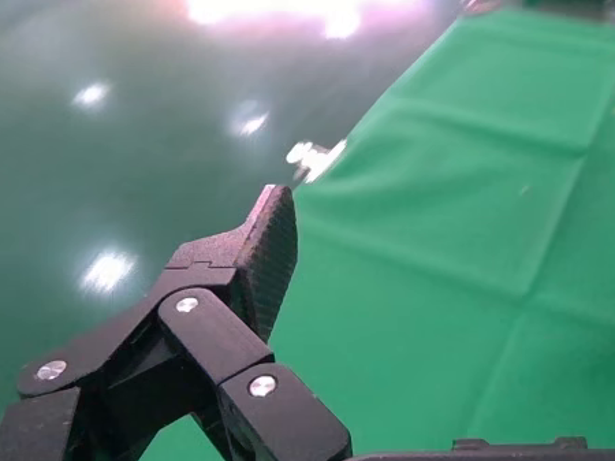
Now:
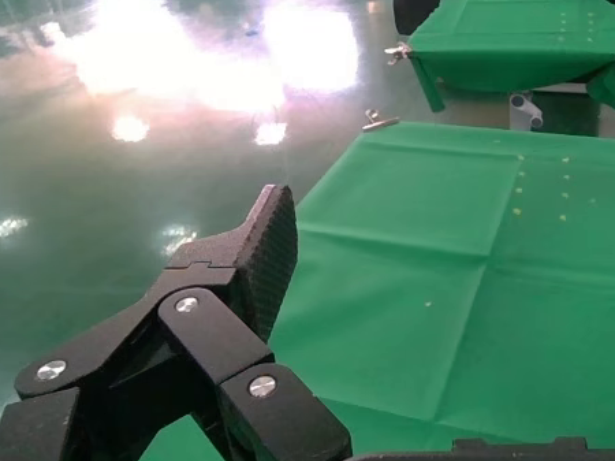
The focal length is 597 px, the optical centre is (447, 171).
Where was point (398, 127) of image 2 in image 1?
[497, 14]
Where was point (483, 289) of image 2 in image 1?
[580, 181]
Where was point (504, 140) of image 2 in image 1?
[608, 37]
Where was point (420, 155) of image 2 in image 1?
[519, 44]
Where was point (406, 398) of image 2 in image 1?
[500, 275]
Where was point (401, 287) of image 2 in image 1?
[497, 171]
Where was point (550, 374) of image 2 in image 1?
out of view
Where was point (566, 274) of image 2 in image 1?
out of view
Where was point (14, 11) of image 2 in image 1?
out of view
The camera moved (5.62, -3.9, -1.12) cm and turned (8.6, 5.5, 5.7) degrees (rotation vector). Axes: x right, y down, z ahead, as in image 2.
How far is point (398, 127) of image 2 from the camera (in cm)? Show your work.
In image 1: (497, 14)
Lens distortion: small
With the camera's turn undone = (497, 14) rotated by (-8.6, -5.5, -5.7) degrees = (428, 106)
Shift in x = 428 - 398 = 30 px
Pixels from centre = 428 - 447 = -19 px
Depth = (focal length * move right - pixels from centre * move ahead) / shift = (597 * 5.62 - (-19) * (-1.12)) / 30 = (3355.14 - 21.28) / 30 = 3333.86 / 30 = 111.1 cm
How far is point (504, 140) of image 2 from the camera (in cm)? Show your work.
In image 1: (608, 37)
Lens distortion: small
With the camera's turn undone = (608, 37) rotated by (-8.6, -5.5, -5.7) degrees = (536, 119)
Shift in x = 536 - 504 = 32 px
Pixels from centre = 536 - 447 = 89 px
Depth = (focal length * move right - pixels from centre * move ahead) / shift = (597 * 5.62 - 89 * (-1.12)) / 32 = (3355.14 - (-99.68)) / 32 = 3454.82 / 32 = 108.0 cm
